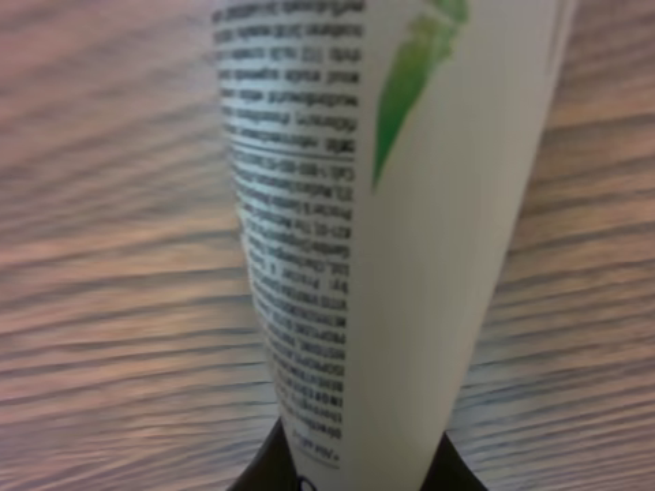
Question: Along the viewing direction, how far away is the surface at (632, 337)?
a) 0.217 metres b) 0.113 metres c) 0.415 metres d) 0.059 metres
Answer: b

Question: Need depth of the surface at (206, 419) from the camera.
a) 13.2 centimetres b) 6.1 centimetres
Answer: a

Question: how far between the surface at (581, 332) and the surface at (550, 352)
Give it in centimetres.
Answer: 1.0 centimetres

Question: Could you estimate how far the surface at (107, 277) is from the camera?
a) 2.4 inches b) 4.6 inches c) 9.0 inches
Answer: b

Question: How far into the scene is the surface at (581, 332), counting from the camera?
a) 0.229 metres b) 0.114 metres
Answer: b

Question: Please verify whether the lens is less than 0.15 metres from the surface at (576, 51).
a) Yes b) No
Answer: a

